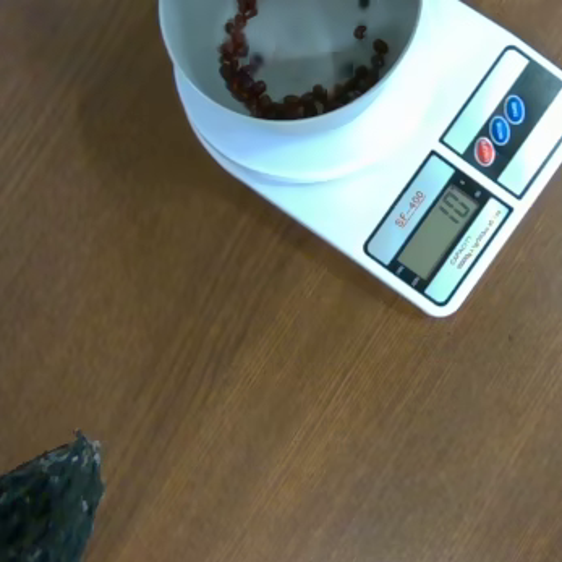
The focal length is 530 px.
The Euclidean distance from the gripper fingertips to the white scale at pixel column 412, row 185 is twenty-two centimetres.
